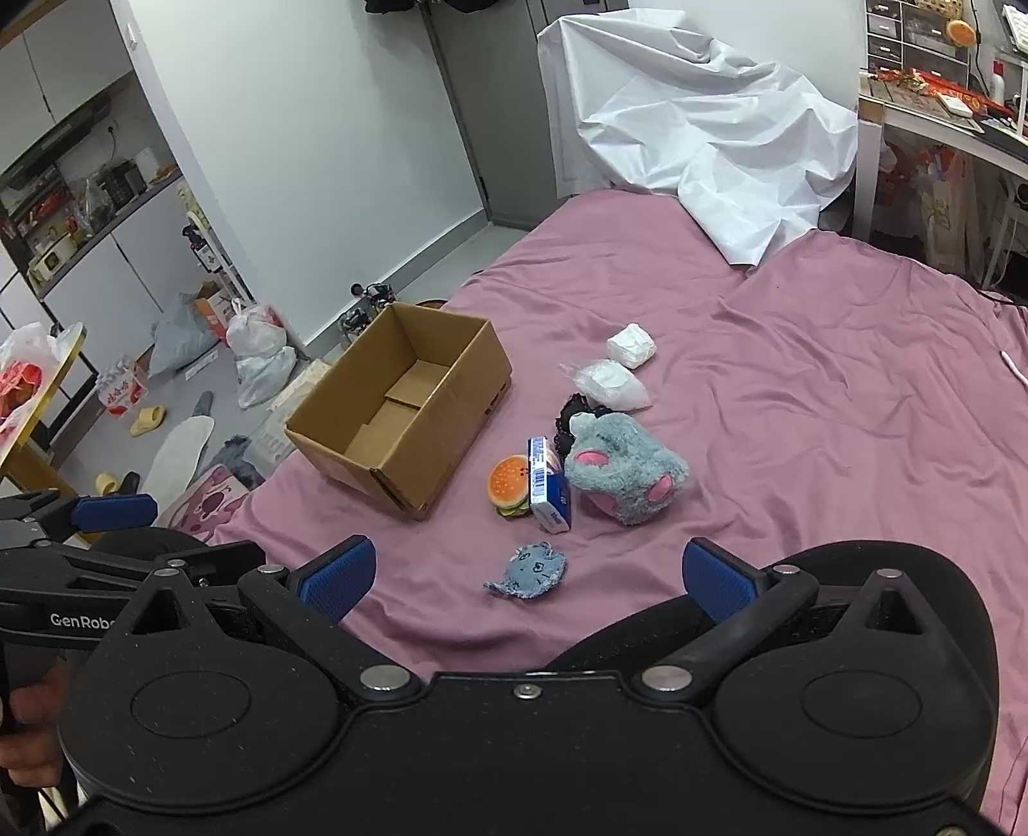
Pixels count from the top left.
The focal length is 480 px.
Operator: I need to know which is nearer the camera, the small blue-grey plush at [537, 567] or the cardboard box at [394, 416].
Robot: small blue-grey plush
Operator: Verify: width of the small blue-grey plush at [537, 567] > 3in?
Robot: Nope
